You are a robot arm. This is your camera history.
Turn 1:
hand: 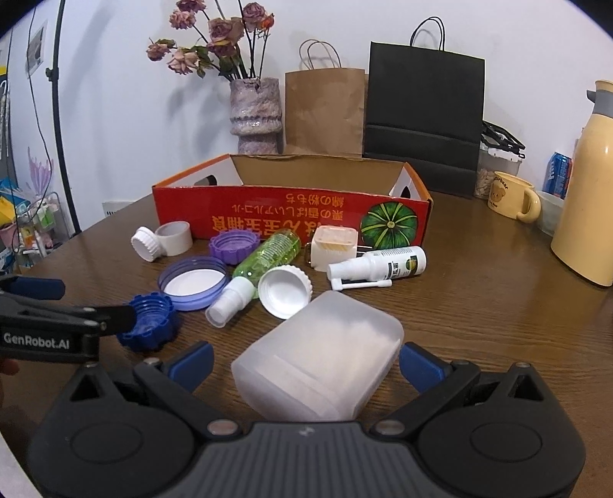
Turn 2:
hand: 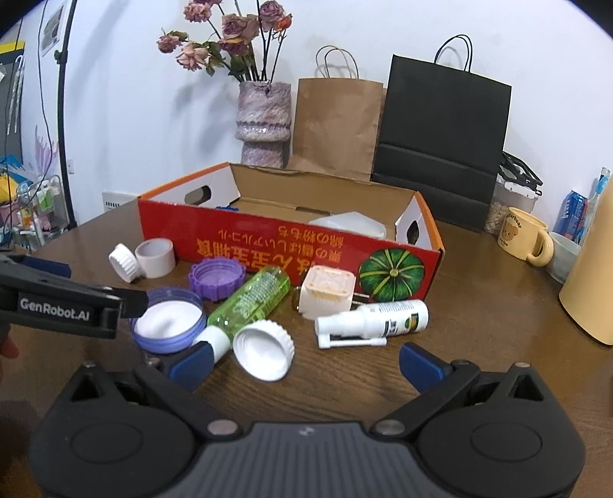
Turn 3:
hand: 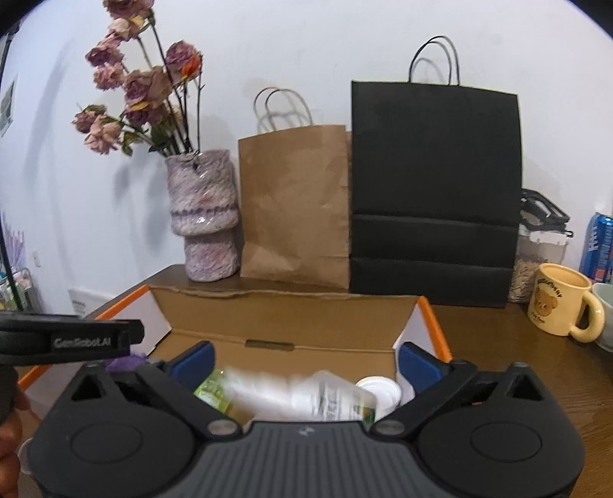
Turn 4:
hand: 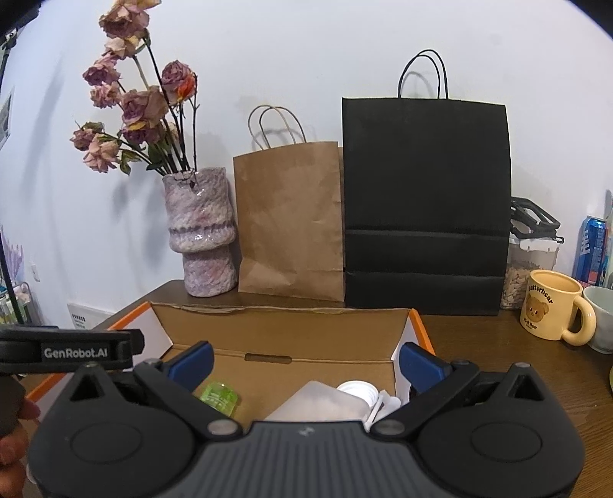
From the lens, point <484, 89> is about 36.7 cm away.
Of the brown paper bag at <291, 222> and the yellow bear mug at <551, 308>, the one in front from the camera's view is the yellow bear mug.
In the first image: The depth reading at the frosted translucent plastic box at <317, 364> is 13.6 cm.
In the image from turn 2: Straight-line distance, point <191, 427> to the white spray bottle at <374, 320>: 18.3 cm.
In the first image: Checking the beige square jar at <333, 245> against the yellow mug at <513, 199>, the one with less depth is the beige square jar.
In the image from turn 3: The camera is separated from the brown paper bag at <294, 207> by 46.8 cm.
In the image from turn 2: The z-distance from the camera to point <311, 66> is 57.5 cm.
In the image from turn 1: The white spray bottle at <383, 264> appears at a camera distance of 25.4 cm.
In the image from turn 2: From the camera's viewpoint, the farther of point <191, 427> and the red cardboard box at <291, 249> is the red cardboard box at <291, 249>.
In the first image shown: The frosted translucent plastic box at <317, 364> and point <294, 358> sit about 1.2 cm from each other.
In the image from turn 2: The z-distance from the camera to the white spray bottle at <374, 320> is 22.1 cm.
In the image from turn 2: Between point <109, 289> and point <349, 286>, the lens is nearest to point <109, 289>.
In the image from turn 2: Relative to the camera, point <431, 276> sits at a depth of 24.4 cm.
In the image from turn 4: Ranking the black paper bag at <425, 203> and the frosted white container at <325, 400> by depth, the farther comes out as the black paper bag.
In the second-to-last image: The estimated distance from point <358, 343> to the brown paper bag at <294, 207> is 26.1 cm.
